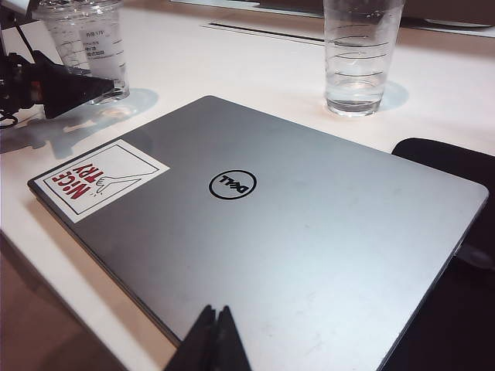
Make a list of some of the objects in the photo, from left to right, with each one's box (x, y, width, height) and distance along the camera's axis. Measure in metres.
1. silver Dell laptop: [29, 97, 459, 274], 0.229 m
2. clear plastic cup: [33, 0, 96, 104], 0.372 m
3. clear plastic cup: [324, 0, 81, 117], 0.354 m
4. black case: [382, 138, 113, 233], 0.201 m

